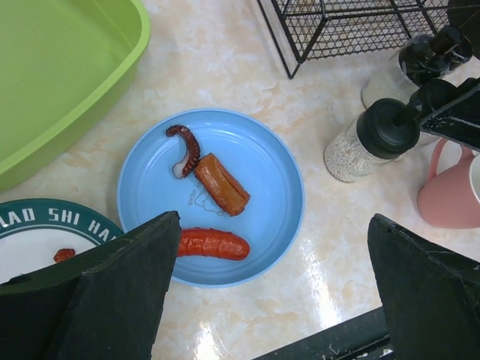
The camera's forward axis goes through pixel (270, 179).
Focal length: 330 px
Please determine the vector pointing from the gripper's fingertips to the pink mug, with components in cm along the camera axes (x right, y up, z backward).
Answer: (21.8, 0.1, -19.2)
What is the position of the black-lidded jar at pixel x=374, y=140 relative to the gripper's fingertip point, as x, y, z in cm with camera axes x right, y up, z backward?
Answer: (10.5, 5.9, -17.9)
Relative to the camera, what is the 3D location of the sausage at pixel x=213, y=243? Give three values in cm along the axes x right, y up, z backward.
Answer: (-5.8, -6.4, -32.9)
